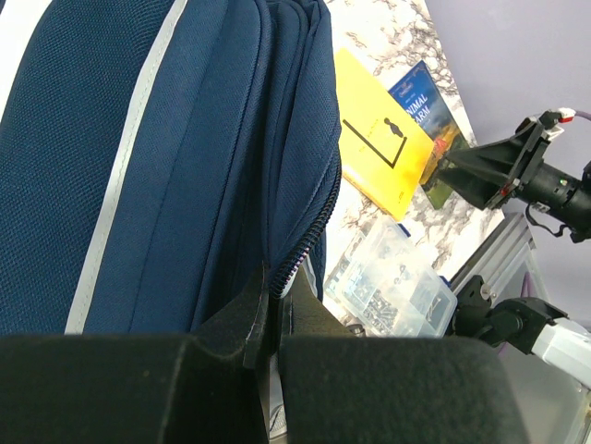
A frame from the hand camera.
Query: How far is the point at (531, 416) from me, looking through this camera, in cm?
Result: I'd estimate 73.2 centimetres.
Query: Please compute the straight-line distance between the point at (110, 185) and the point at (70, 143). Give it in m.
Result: The distance is about 0.025 metres.
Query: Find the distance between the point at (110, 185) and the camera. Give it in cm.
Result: Around 16.5 centimetres.
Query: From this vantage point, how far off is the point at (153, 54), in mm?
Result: The camera is 169 millimetres from the point at (153, 54).
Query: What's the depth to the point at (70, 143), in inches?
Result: About 6.4 inches from the camera.
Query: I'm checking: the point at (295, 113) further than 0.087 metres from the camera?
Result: yes
